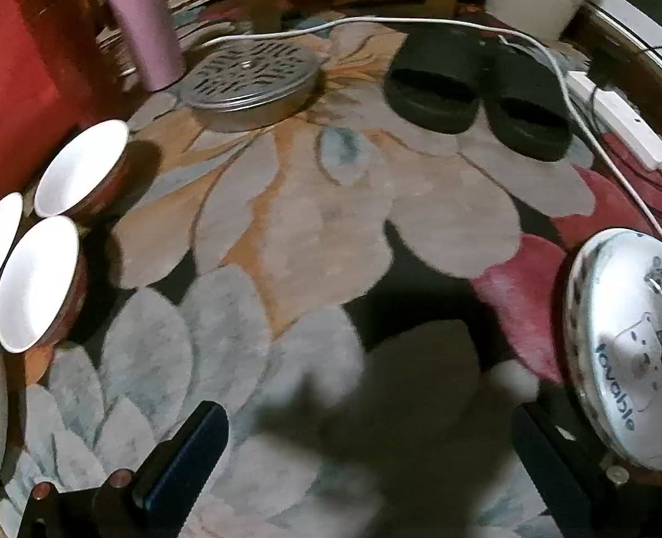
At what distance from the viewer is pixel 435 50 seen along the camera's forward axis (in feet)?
0.922

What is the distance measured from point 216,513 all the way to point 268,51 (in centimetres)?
40.8

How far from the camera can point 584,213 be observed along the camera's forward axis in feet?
0.821

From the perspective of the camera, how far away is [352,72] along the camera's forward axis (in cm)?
33.8

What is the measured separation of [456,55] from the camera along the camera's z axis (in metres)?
0.276

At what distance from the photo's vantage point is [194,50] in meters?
0.368

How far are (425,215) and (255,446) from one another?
19.8 cm

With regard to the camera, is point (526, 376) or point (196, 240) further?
point (196, 240)

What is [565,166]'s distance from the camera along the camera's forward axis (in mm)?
277

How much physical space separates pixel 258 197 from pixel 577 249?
0.267m

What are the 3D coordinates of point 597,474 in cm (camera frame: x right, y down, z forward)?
(6.3, 4.8, 5.2)

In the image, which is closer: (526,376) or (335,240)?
(526,376)

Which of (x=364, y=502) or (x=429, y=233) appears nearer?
(x=364, y=502)

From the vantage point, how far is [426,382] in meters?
0.193

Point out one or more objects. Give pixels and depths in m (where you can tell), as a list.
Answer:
- pink flask (142, 12)
- perforated metal lid (252, 78): 0.281 m

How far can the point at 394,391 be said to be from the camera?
0.629 feet

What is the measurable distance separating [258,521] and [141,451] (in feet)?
0.299

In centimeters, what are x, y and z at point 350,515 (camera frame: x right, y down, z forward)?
(0.7, 14.1, 15.9)
